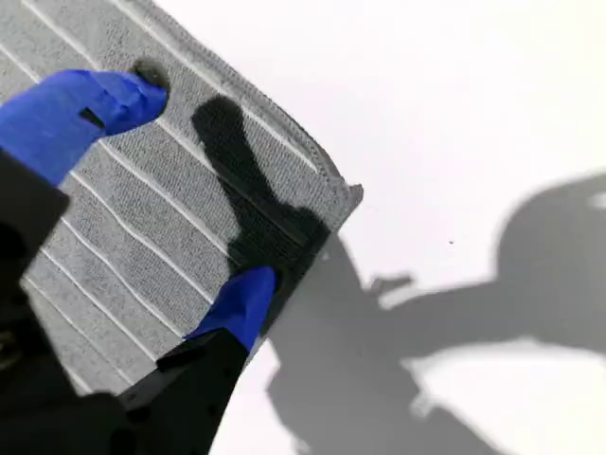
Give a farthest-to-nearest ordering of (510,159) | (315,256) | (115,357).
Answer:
1. (115,357)
2. (315,256)
3. (510,159)

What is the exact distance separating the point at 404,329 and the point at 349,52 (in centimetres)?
9.9

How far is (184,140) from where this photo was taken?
0.18m

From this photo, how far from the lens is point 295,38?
0.492 ft

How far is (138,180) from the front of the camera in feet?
0.64

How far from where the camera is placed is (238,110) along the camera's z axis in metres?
0.17

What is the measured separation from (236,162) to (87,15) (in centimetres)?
9.2

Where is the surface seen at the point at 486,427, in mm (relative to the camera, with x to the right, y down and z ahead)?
(65, 72, 155)

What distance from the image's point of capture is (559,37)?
0.385ft

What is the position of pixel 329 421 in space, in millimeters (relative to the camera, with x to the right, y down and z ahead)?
(10, 83, 185)

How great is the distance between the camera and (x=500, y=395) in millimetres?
149

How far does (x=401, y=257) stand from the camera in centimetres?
15.3

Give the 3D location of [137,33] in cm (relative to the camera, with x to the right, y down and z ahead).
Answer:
(-6.8, -7.8, 17.4)

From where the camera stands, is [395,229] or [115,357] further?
[115,357]

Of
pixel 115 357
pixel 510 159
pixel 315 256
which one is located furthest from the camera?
pixel 115 357

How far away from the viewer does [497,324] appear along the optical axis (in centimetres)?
14.3

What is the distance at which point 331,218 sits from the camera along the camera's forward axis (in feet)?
0.53

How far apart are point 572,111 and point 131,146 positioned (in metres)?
0.17

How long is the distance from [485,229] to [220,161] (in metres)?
0.10

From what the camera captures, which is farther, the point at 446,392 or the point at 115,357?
the point at 115,357

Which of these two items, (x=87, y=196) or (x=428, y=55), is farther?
(x=87, y=196)

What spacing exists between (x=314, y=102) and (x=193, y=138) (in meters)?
0.06

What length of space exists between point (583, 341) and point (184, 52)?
0.567 ft
